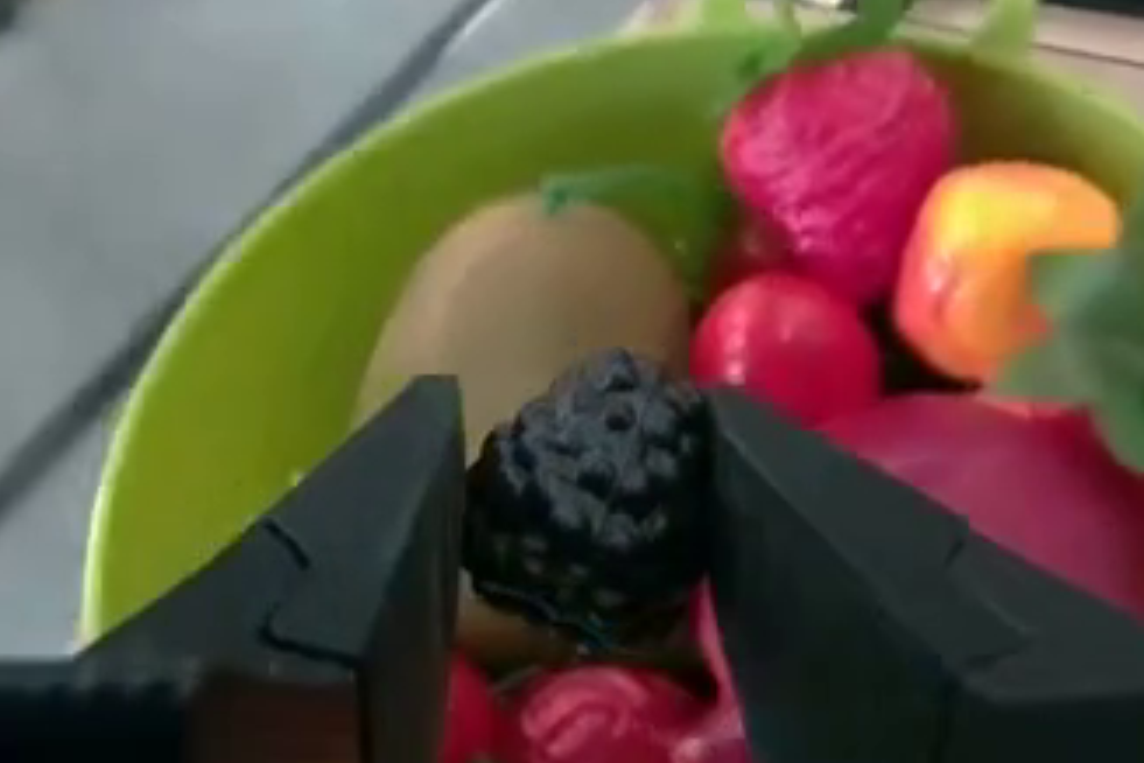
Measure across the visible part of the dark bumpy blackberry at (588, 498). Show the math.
Real size ≈ 2.5 cm
Edges: (581, 637), (597, 358)
Apparent size = √((597 − 581)² + (637 − 358)²) = 279 px
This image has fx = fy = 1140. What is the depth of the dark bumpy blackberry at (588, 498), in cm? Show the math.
Depth = focal length × real size / apparent size = 1140 × 2.5 / 279 = 10.2 cm
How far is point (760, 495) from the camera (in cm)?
8.5
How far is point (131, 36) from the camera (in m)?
2.440
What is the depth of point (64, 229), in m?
2.037
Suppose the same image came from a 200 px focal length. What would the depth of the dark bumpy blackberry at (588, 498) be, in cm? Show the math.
Depth = focal length × real size / apparent size = 200 × 2.5 / 279 = 1.8 cm
